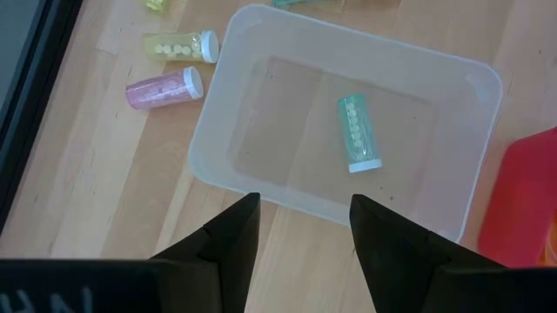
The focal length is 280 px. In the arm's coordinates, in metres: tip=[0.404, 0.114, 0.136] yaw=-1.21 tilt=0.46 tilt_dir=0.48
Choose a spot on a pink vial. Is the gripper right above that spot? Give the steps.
Pink vial: pixel (164, 87)
Going straight down, the gripper lands at: (303, 197)
Offset right in the image ≈ -0.119 m
Offset up in the image ≈ 0.096 m
Image right, in the arm's axes = (cos(yaw), sin(yaw)) = (cos(-1.21), sin(-1.21)) = (0.353, -0.936)
Image up, in the arm's axes = (-sin(yaw), cos(yaw)) = (0.936, 0.353)
Move = offset right × image right + offset up × image up = -0.119 × (0.353, -0.936) + 0.096 × (0.936, 0.353) = (0.048, 0.145) m
New position = tip + move = (0.404, 0.114) + (0.048, 0.145) = (0.452, 0.259) m
Distance to move = √(0.048² + 0.145²) = 0.153 m
Lined up (within 0.02 m)? 0.153 ≥ 0.02, so no
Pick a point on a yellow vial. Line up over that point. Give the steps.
Yellow vial: pixel (181, 45)
Going straight down, the gripper lands at: (303, 197)
Offset right in the image ≈ -0.105 m
Offset up in the image ≈ 0.135 m
Image right, in the arm's axes = (cos(yaw), sin(yaw)) = (cos(-1.21), sin(-1.21)) = (0.353, -0.936)
Image up, in the arm's axes = (-sin(yaw), cos(yaw)) = (0.936, 0.353)
Move = offset right × image right + offset up × image up = -0.105 × (0.353, -0.936) + 0.135 × (0.936, 0.353) = (0.089, 0.146) m
New position = tip + move = (0.404, 0.114) + (0.089, 0.146) = (0.493, 0.260) m
Distance to move = √(0.089² + 0.146²) = 0.171 m
Lined up before the move (within 0.02 m)? 0.171 ≥ 0.02, so no
